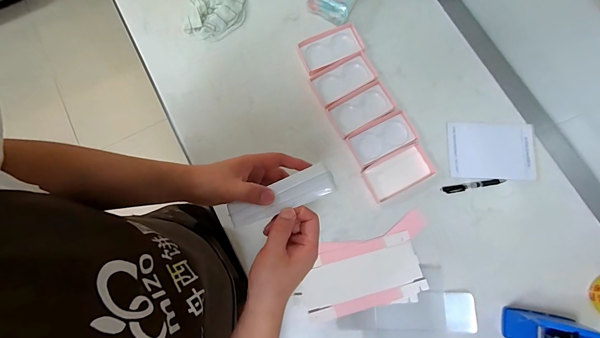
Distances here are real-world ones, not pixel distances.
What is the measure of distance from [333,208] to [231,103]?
0.347 m

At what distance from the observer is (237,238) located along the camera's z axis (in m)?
0.648

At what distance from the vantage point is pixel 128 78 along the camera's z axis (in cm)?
181.2

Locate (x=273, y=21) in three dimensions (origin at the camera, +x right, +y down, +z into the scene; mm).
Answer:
(-67, -369, 767)

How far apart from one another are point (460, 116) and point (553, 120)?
25.3cm

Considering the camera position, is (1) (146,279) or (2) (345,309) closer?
(1) (146,279)

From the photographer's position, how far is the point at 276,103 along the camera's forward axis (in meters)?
0.717

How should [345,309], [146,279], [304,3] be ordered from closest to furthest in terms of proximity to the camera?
[146,279], [345,309], [304,3]

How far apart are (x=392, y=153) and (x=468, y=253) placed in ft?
0.865

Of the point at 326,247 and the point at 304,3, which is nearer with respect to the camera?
the point at 326,247

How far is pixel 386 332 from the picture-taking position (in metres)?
0.604

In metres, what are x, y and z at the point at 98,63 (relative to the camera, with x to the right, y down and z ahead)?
(-1.194, -0.624, 1.809)

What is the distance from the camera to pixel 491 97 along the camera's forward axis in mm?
693

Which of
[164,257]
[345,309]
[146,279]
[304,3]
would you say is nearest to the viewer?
[146,279]

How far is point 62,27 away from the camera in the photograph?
176.7 centimetres

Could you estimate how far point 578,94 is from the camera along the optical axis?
687 mm

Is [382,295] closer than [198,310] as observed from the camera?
No

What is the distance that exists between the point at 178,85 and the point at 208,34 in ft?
0.474

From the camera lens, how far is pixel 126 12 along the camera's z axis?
75.8cm

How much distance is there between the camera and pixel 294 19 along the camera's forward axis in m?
0.767

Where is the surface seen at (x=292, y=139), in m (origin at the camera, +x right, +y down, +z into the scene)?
(-0.018, -0.068, 0.698)

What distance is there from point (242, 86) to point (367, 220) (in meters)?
0.427

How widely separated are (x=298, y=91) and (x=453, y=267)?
512mm
